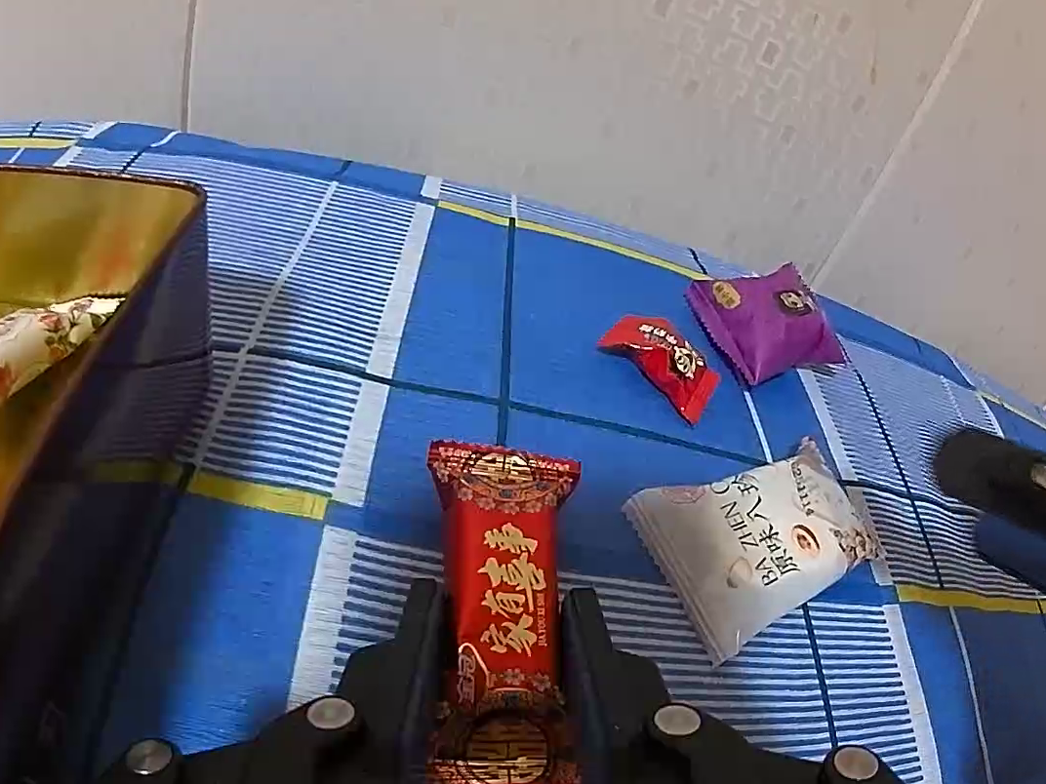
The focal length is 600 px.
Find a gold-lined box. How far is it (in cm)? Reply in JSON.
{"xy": [17, 223], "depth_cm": 12.7}
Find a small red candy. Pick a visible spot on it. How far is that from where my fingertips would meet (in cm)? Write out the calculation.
Where the fingertips would meet: at (495, 597), depth ≈ 13.1 cm
Small red candy: at (661, 365), depth ≈ 19.3 cm
Ahead = object depth - fingertip depth = 19.3 - 13.1 = 6.2 cm
Right of the fingertips ≈ 5.5 cm
Down from the fingertips ≈ -6.1 cm
Straight-line distance = √(ahead² + right² + down²) = √(6.2² + 5.5² + (-6.1)²) = 10.3 cm
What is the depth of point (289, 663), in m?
0.112
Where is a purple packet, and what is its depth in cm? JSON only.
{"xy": [768, 326], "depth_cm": 21.4}
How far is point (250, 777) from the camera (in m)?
0.062
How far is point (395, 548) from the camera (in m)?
0.137
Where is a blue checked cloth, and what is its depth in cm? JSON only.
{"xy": [270, 623], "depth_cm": 11.7}
